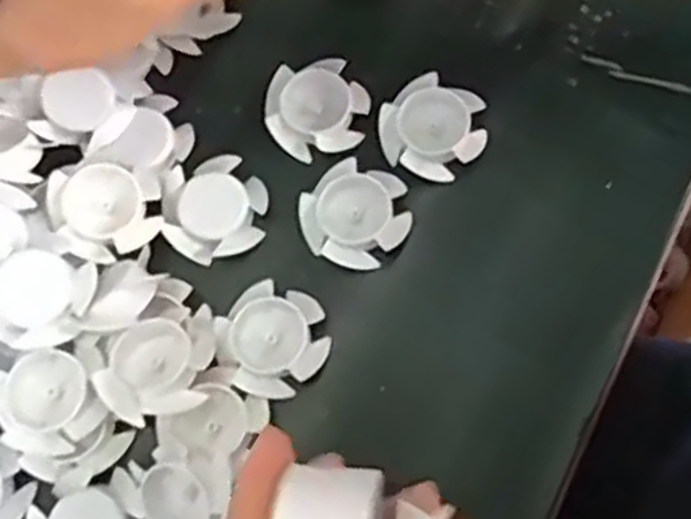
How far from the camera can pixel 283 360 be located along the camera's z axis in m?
0.317

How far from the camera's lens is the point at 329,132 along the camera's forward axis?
0.339m

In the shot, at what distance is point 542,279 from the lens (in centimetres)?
32.9

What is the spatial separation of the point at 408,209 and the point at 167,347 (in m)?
0.104

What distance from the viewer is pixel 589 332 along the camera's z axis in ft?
1.070

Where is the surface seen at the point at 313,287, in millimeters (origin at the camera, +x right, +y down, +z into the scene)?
(-12, 10, 329)

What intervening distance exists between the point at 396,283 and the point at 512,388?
0.192ft

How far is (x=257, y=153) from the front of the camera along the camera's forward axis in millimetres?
345

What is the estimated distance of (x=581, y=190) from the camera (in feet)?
1.097

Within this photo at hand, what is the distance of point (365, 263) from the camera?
13.01 inches

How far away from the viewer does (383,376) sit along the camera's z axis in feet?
1.068

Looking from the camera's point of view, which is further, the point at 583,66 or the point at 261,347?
the point at 583,66

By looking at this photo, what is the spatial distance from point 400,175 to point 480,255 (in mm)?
43

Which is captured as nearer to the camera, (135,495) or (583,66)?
(135,495)

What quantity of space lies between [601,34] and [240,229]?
0.559 ft

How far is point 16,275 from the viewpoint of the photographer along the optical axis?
1.000 ft

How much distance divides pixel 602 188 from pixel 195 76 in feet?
0.560

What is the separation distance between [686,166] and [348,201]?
0.441 feet

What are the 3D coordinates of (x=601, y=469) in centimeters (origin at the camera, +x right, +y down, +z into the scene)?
(14.2, 11.6, 48.3)

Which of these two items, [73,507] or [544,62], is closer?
[73,507]

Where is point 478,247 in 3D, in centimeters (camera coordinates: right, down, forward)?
(5.1, -0.5, 33.2)
